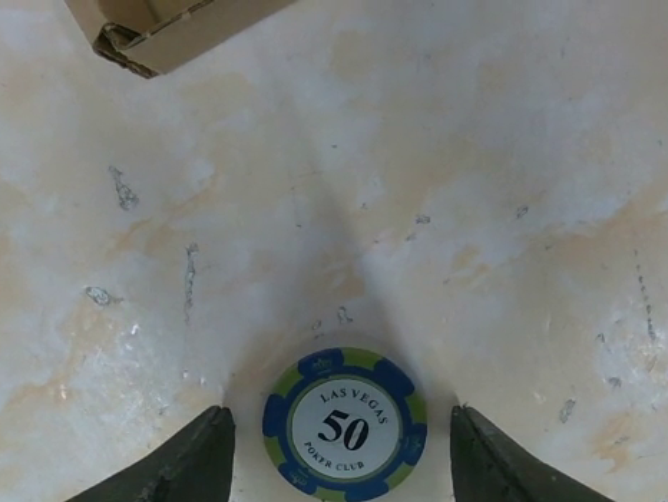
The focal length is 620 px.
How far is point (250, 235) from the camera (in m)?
0.142
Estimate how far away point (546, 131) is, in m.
0.134
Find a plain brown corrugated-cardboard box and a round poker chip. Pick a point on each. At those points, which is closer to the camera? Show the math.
Plain brown corrugated-cardboard box: at (146, 35), depth ≈ 10.3 cm
Round poker chip: at (346, 416), depth ≈ 15.1 cm
Depths: 10.3 < 15.1
Closer: plain brown corrugated-cardboard box
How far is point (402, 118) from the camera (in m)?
0.134
